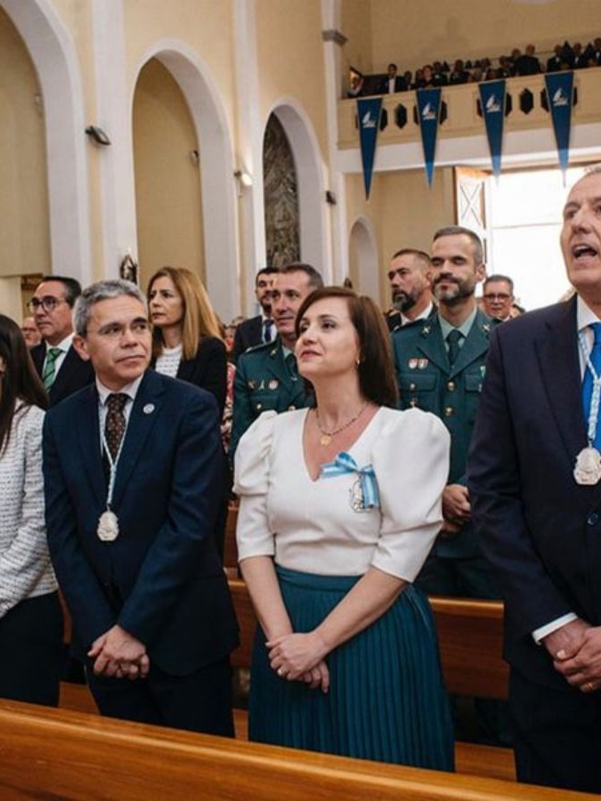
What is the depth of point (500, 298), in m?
5.559
